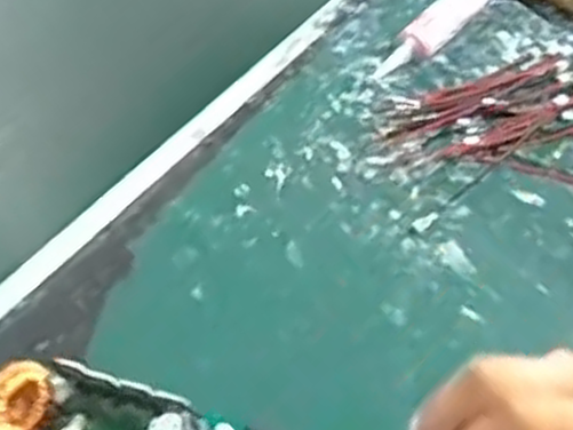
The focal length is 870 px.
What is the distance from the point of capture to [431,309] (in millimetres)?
483

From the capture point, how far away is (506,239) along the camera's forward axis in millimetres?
503

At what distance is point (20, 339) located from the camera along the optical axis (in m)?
0.487

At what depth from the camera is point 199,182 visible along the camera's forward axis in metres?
0.531

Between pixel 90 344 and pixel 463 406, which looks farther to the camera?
pixel 90 344

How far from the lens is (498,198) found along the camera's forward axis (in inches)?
20.34

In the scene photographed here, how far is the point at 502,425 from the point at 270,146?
0.285 metres

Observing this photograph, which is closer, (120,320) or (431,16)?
(120,320)

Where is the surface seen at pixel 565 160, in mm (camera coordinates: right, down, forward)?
(173, -33, 526)

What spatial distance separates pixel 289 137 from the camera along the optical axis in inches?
21.52

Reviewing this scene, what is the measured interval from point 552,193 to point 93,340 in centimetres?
27.4

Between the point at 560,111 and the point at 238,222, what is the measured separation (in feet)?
0.710

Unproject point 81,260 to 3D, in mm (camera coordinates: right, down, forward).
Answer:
(-114, 24, 512)

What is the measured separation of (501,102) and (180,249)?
8.53 inches

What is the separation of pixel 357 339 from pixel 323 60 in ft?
0.651

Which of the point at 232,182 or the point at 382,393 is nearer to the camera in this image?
the point at 382,393

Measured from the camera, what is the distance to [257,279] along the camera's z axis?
1.635 feet

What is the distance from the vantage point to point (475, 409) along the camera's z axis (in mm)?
302

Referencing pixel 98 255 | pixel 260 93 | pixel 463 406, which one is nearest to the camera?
pixel 463 406

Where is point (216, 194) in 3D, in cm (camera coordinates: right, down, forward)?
(-4.1, -1.3, 52.6)

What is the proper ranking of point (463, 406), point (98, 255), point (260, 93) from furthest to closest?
1. point (260, 93)
2. point (98, 255)
3. point (463, 406)

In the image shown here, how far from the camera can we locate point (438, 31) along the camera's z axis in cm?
56.0

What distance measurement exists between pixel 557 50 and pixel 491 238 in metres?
0.153
